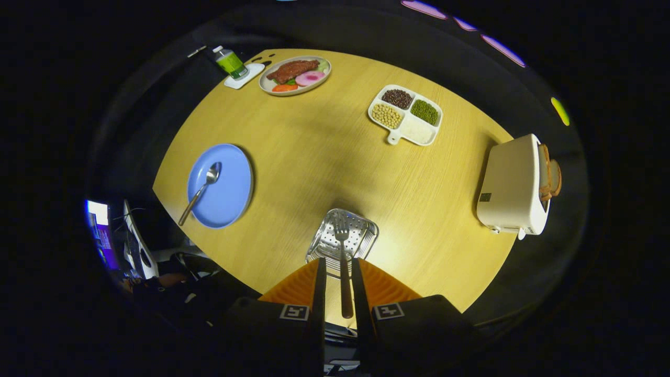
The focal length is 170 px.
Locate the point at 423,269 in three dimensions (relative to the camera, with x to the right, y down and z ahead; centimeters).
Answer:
(16.3, 16.3, 27.2)

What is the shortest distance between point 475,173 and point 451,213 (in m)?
0.128

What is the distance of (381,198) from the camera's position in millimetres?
299

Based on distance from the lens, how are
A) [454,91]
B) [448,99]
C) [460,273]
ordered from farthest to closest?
[454,91] → [448,99] → [460,273]

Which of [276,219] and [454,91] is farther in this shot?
[454,91]

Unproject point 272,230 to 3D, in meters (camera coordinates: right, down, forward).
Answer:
(-0.129, 0.079, 0.314)

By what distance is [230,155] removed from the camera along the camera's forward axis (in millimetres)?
328

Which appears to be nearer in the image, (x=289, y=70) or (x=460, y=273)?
(x=460, y=273)

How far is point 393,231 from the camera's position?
288mm

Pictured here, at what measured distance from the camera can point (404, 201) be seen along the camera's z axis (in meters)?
0.294

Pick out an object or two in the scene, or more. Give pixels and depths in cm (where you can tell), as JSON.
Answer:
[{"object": "blue plate", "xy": [230, 194], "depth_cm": 32.6}, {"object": "spoon", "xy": [201, 191], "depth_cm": 32.9}, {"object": "fork", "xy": [343, 262]}, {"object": "wire cutlery holder", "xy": [357, 228]}, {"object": "white toaster", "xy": [513, 188]}, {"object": "wooden table", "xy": [325, 157], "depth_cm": 32.3}]

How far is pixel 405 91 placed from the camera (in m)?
0.324

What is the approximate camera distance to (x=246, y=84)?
14.84 inches

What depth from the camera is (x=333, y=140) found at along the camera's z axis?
0.327 meters

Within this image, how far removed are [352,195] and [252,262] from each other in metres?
0.266

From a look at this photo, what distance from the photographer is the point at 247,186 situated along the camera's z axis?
1.039 ft

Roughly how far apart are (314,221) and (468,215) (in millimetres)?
310

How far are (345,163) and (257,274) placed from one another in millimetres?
327
